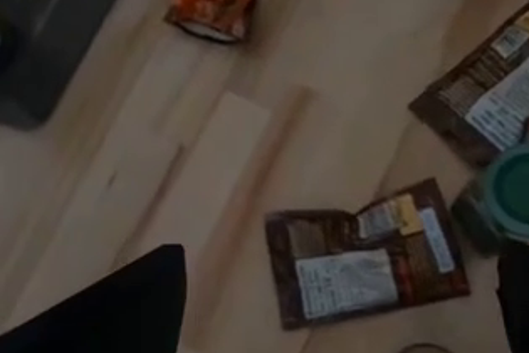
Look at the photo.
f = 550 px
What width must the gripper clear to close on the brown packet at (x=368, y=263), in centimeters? 6.5 centimeters
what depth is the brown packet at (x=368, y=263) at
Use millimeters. 348 millimeters
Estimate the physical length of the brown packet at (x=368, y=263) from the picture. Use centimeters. 11.8 centimeters
